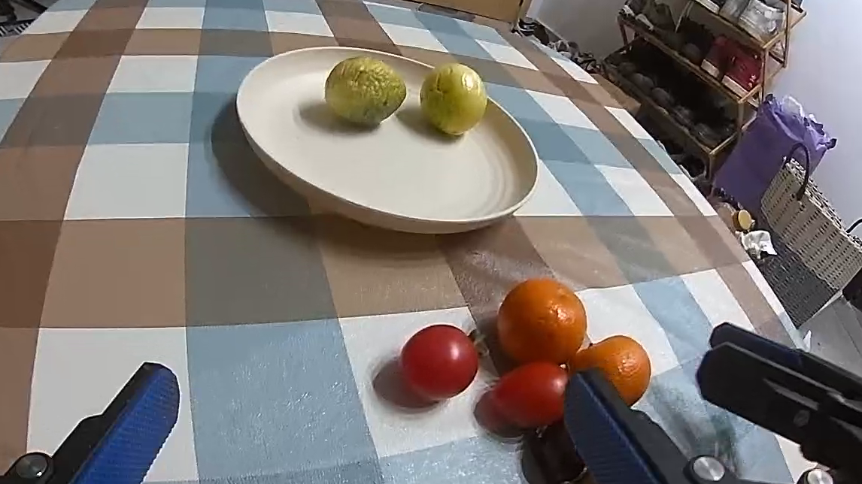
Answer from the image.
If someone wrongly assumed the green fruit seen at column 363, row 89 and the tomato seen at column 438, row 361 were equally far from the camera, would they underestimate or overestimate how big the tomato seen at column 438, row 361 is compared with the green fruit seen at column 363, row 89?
Overestimate.
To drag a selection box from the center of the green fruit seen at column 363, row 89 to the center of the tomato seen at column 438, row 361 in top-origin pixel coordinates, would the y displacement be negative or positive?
Positive.
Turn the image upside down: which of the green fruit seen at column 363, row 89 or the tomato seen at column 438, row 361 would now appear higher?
The tomato.
